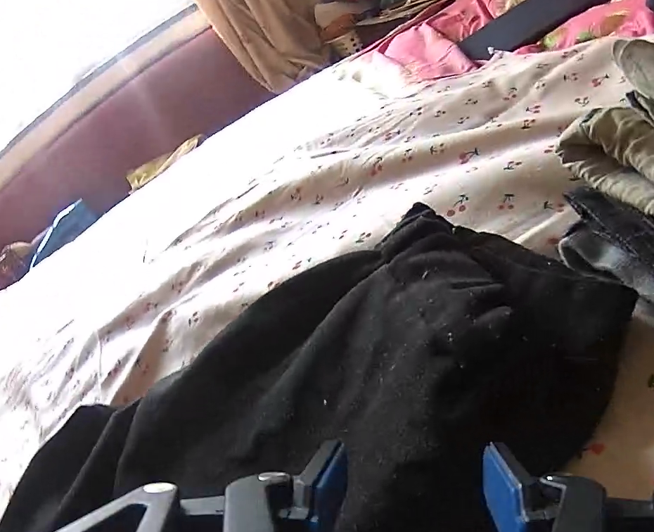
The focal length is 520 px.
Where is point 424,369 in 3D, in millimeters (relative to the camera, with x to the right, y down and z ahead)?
(33, 36, 176)

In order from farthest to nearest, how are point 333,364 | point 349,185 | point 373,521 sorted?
point 349,185
point 333,364
point 373,521

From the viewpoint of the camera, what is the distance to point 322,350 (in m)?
0.242

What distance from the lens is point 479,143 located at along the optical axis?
1.278 feet

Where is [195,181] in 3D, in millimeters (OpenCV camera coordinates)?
(-215, -139, 833)

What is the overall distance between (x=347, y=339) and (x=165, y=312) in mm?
264

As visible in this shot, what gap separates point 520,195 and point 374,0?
1.594 metres

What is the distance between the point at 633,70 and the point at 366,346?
0.180 meters

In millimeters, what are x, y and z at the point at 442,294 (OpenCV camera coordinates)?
(44, 11, 199)

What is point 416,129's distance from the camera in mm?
501

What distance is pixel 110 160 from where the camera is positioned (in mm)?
1985

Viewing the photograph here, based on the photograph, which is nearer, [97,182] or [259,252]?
[259,252]

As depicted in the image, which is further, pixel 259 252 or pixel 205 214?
pixel 205 214

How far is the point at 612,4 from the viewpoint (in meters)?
0.517

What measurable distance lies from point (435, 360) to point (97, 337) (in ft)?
1.449

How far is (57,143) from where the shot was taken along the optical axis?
194.4 centimetres

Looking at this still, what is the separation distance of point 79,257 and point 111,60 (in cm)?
145.3

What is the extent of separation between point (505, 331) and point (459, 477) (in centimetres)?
5.3

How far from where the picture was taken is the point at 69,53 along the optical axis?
6.607 feet

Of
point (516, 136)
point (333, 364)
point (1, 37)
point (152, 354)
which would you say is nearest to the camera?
point (333, 364)

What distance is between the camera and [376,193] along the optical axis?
17.42 inches

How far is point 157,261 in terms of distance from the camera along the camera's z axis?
2.000 ft

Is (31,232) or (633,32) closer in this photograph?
(633,32)
